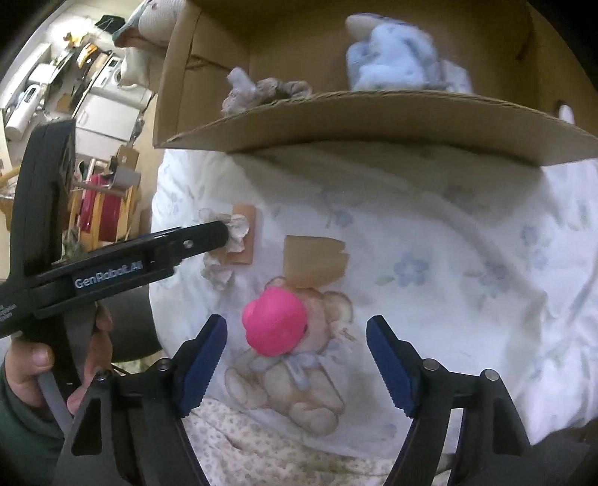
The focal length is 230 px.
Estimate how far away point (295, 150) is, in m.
0.170
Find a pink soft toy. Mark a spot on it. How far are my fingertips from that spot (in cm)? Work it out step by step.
Where the fingertips would meet: at (299, 322), depth: about 12.9 cm
Pink soft toy: at (275, 321), depth: about 13.5 cm
Ahead = object depth - fingertip depth = 13.5 - 12.9 = 0.6 cm
Right of the fingertips: about -1.4 cm
Down from the fingertips: about 0.1 cm
Distance = sqrt(ahead^2 + right^2 + down^2) = sqrt(0.6^2 + (-1.4)^2 + 0.1^2) = 1.5 cm
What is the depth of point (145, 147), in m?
1.525
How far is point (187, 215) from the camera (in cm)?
24.2
